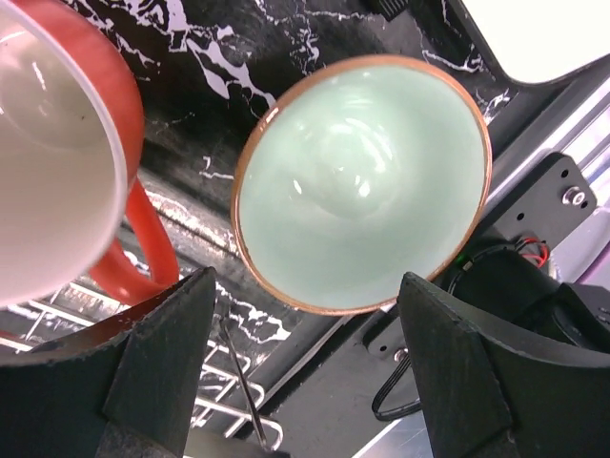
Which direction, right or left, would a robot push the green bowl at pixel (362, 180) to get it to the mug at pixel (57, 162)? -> Left.
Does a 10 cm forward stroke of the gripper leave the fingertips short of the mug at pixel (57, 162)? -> Nope.
